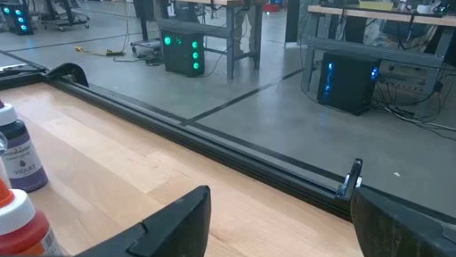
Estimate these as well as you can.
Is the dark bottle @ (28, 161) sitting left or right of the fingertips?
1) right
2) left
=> 2
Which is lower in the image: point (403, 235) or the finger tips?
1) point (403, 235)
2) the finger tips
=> 1
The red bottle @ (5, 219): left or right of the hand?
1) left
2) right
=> 1
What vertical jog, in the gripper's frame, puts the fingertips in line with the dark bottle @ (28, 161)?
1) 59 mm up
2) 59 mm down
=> 2
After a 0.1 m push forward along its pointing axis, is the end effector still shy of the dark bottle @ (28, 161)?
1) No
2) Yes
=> 2
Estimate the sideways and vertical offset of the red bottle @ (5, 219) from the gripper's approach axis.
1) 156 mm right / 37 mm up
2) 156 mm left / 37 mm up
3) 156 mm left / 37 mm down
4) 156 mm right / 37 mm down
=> 3
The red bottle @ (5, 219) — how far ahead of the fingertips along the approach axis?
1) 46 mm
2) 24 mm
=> 1
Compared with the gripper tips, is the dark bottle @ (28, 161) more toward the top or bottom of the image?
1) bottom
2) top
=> 2
